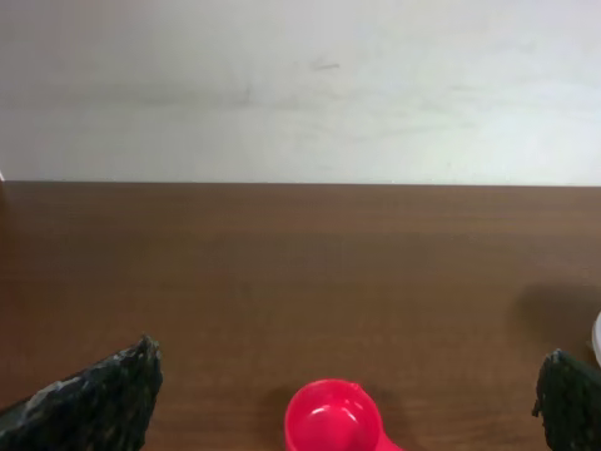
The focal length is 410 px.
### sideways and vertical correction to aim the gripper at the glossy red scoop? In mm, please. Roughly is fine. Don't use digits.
Fifteen millimetres to the left and one hundred sixty millimetres down.

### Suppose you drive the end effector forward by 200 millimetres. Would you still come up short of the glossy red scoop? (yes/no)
No.

